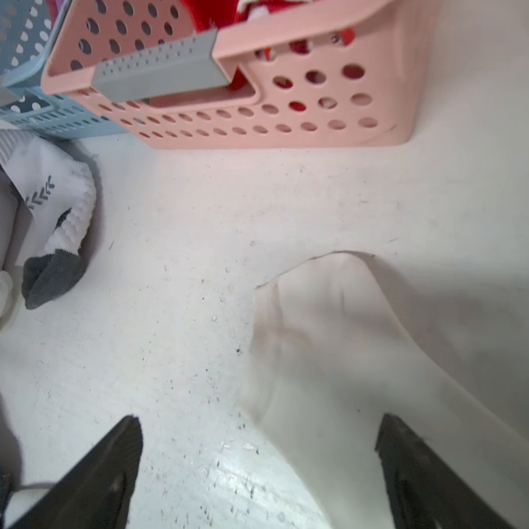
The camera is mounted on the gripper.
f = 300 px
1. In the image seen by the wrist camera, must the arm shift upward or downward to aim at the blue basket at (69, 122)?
up
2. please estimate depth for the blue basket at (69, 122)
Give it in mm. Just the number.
276
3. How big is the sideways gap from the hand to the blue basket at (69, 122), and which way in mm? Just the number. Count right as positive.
-178
